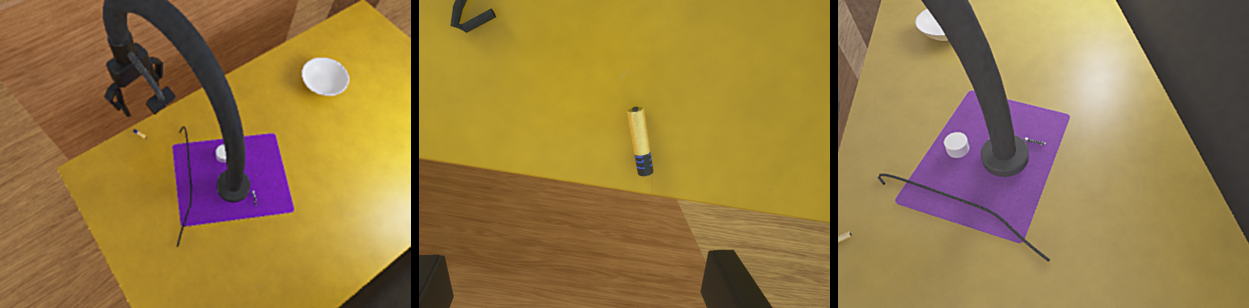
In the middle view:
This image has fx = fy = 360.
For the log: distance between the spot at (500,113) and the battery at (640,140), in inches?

3.5 in

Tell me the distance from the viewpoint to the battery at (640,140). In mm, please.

225 mm

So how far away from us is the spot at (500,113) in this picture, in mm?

220 mm

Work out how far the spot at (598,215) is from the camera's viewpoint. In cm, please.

75.1 cm

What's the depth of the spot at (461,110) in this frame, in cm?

21.6 cm

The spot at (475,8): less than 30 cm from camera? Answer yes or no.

Yes

